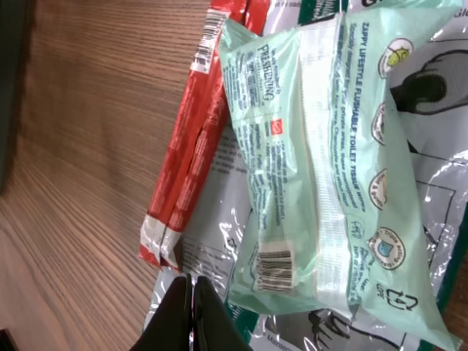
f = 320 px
The real-world width of the small barcode located at <274, 262> is close to 0.5 in.
The actual distance between the small barcode located at <274, 262> and the pale green wipes pack located at <332, 256> is close to 0.8 in.
In this image, the depth of the pale green wipes pack located at <332, 256> is roughly 4.3 in.
